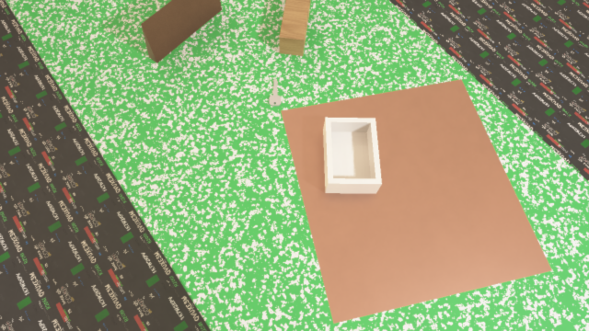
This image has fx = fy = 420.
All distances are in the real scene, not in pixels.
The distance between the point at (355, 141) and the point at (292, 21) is 227 mm.
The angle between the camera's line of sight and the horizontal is 65 degrees.
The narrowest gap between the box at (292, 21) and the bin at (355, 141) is 145 mm.
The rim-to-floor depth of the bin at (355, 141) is 29 mm.
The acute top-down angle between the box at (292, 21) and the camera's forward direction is 3 degrees.
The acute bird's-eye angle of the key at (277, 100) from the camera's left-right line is 89 degrees.
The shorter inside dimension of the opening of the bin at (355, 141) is 59 mm.
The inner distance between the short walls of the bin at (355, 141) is 90 mm.
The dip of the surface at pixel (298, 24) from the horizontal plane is 0 degrees.
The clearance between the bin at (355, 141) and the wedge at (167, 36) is 286 mm.
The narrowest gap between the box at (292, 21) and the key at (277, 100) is 54 mm.
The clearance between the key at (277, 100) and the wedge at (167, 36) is 169 mm.
